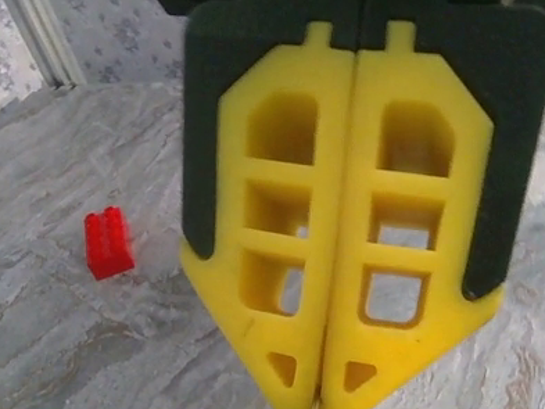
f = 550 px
Is the surface at (491, 375) more distant from the camera than 0.2 meters? True or false?
true
What's the camera's distance to the surface at (35, 71), in metres? Tell me briefly.
Close to 0.828 meters.
Find which of the surface at (194, 280) and the surface at (131, 118) lies farther from the camera. Tell me briefly.
The surface at (131, 118) sits farther back.
